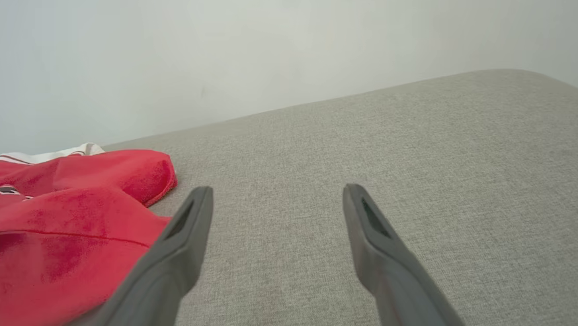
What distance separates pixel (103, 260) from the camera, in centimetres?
19.7 centimetres
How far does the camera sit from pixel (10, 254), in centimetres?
19.4 centimetres
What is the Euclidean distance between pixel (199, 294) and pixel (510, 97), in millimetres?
370 millimetres
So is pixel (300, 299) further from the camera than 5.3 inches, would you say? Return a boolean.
true
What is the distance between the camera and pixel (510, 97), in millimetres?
353 millimetres
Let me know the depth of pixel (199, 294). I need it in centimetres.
19.9 centimetres
